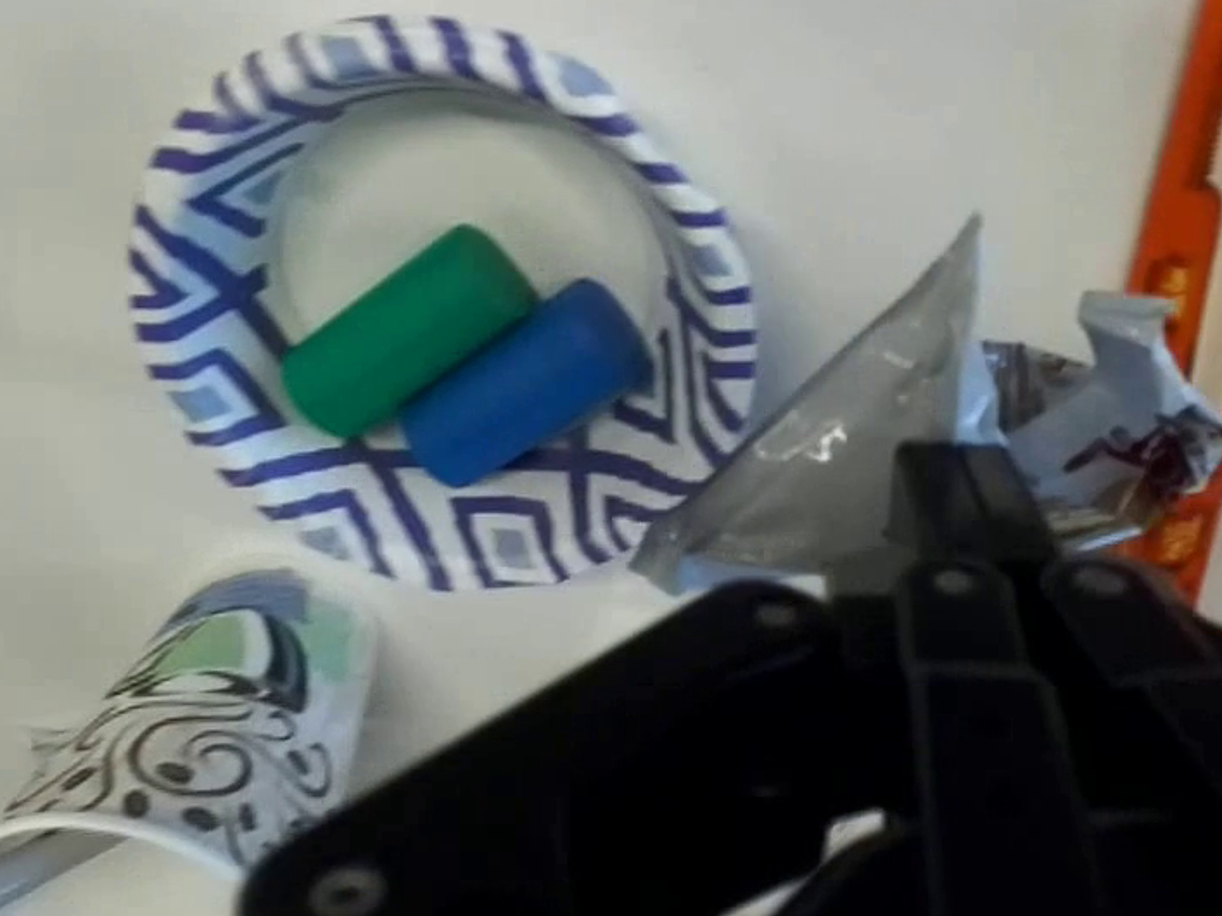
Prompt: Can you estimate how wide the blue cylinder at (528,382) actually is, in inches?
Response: 1.2 inches.

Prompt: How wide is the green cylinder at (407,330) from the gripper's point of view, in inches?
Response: 1.1 inches.

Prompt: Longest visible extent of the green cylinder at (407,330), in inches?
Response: 2.6 inches.

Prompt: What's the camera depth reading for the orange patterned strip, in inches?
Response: 11.6 inches.

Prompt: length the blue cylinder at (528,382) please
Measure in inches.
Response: 2.6 inches.

